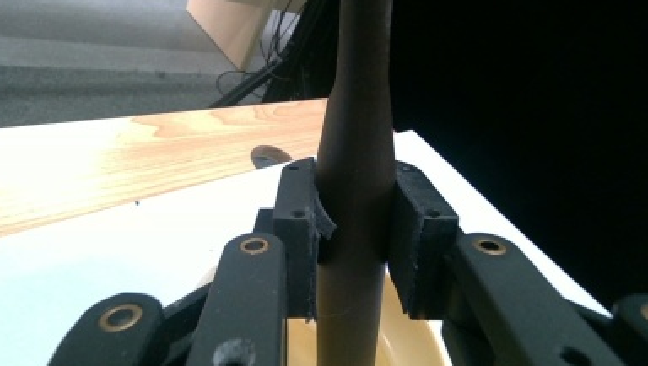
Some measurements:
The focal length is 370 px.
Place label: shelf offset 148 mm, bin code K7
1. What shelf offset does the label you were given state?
148 mm
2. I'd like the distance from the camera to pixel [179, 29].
181.9 cm
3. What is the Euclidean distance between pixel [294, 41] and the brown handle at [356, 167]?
143.5 cm
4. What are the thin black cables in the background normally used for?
Carrying power or signals
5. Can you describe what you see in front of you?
My black gripper fingers are closed around a dark brown, rounded object standing upright, with a cream-coloured round item beneath it. Around it are a white surface and a strip of light wood grain. Grey flooring and some cables show in the background, and the right side is very dark.
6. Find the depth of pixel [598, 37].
89.9 cm
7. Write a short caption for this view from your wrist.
A robot gripper holds a dark brown, tapered object above a cream-coloured round item.
